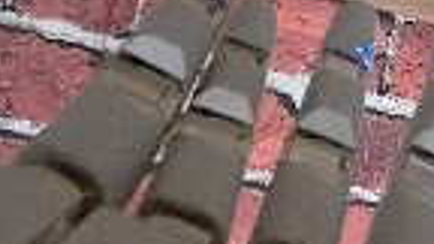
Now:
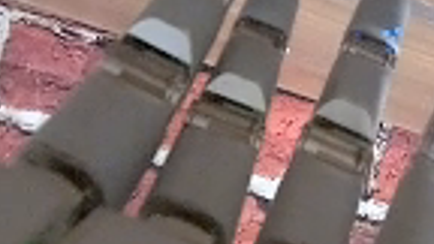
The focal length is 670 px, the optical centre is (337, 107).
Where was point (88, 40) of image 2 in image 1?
out of view
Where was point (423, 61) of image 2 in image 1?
out of view
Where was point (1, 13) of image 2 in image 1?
out of view
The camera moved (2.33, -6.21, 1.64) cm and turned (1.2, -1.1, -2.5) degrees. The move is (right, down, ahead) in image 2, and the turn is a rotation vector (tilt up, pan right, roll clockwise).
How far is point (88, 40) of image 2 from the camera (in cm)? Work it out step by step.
In image 1: out of view, so can't triangulate
Depth ≈ 50.7 cm
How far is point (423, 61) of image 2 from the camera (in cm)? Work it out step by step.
In image 1: out of view, so can't triangulate
Depth ≈ 29.8 cm
